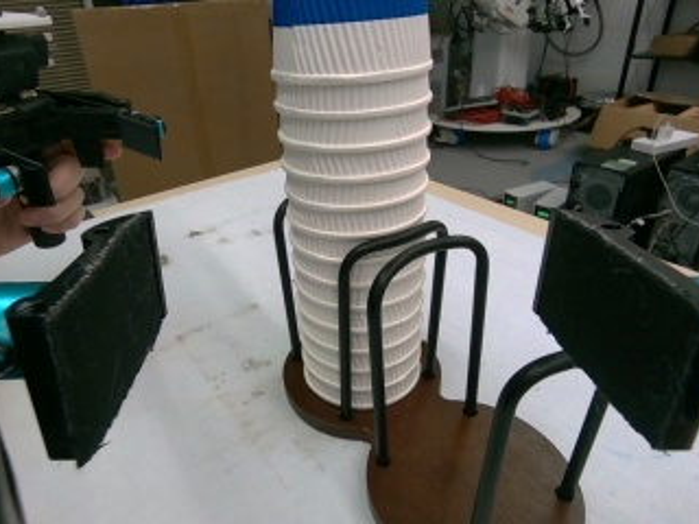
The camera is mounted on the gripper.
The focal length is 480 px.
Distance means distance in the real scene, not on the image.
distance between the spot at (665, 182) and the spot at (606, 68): 202 cm.
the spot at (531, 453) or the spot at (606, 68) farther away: The spot at (606, 68).
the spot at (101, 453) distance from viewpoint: 28 cm.
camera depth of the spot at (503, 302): 41 cm.
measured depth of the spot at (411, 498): 24 cm.
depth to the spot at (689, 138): 166 cm.
